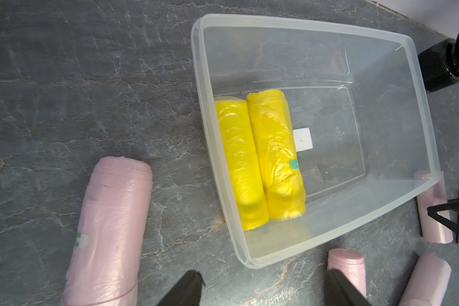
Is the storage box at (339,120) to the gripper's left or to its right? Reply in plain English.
With the gripper as reference, the storage box at (339,120) sits to the right.

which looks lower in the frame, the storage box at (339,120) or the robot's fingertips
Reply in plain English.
In the frame, the robot's fingertips appear lower than the storage box at (339,120).

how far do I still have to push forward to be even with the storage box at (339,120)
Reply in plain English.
Along the gripper's pointing direction, the storage box at (339,120) lies ahead of the fingertips by 27 cm.

